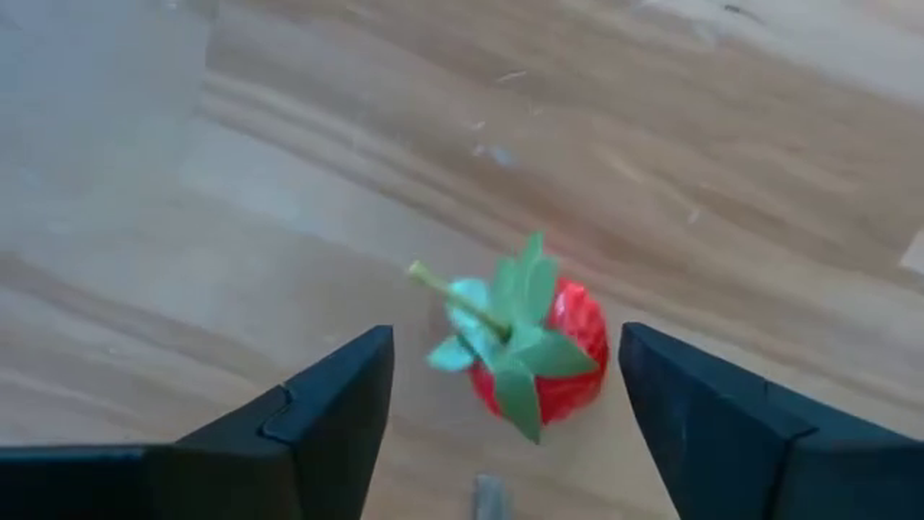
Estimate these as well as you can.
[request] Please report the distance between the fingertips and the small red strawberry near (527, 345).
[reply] Approx. 0.8 centimetres
